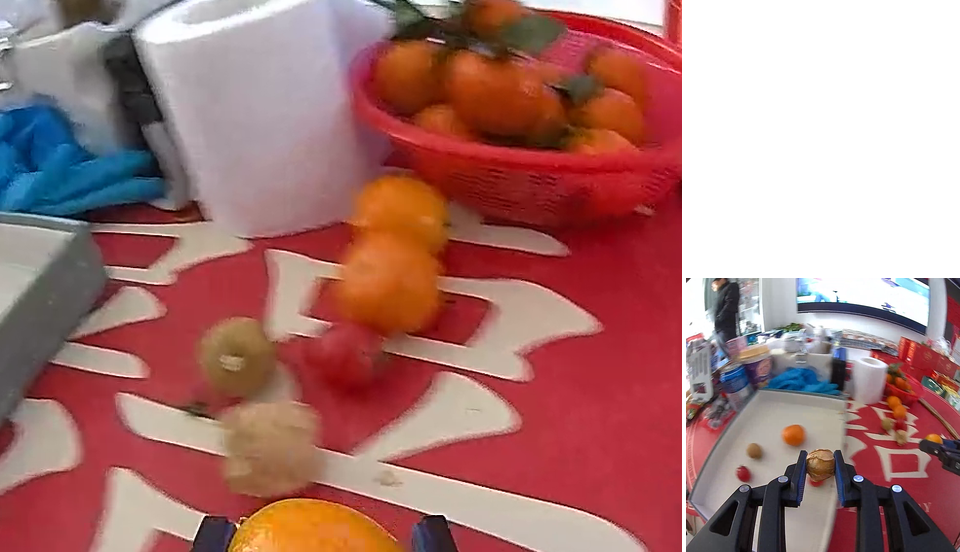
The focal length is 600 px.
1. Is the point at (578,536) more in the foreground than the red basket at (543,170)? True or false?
True
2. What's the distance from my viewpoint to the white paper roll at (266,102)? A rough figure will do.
227 millimeters
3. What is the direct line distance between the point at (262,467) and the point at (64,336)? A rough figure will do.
129 millimeters
